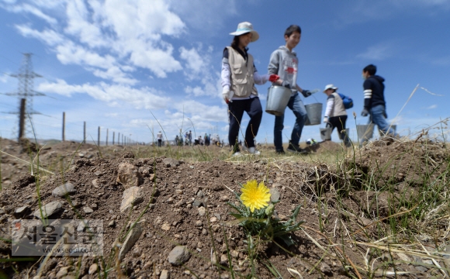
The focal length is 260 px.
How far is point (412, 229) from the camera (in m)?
1.433
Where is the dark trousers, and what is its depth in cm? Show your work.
Position in the image: (237, 118)
Endpoints: (237, 151), (250, 98)
Apparent size = sqrt((250 - 237)^2 + (151 - 98)^2) = 55 px
True size ≈ 66.2 cm
Distance from the camera = focal length * true size / apparent size = 260 * 66.2 / 55 = 312.9 cm
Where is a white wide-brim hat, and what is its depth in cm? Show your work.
Position in the image: (245, 30)
Endpoints: (237, 28), (258, 34)
Apparent size = sqrt((258 - 237)^2 + (34 - 28)^2) = 22 px
True size ≈ 26.5 cm
Distance from the camera = focal length * true size / apparent size = 260 * 26.5 / 22 = 313.2 cm
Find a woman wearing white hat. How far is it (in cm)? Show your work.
Position in the image: (243, 87)
Endpoints: (240, 154), (241, 22)
Apparent size = sqrt((241 - 240)^2 + (154 - 22)^2) = 132 px
True size ≈ 159.4 cm
Distance from the camera = focal length * true size / apparent size = 260 * 159.4 / 132 = 314.0 cm
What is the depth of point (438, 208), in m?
1.478
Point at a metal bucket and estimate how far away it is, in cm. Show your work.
Position in the image: (277, 100)
Endpoints: (272, 114), (282, 86)
Apparent size = sqrt((282 - 272)^2 + (114 - 86)^2) = 30 px
True size ≈ 39.3 cm
Distance from the camera = focal length * true size / apparent size = 260 * 39.3 / 30 = 340.6 cm
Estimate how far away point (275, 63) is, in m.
3.792
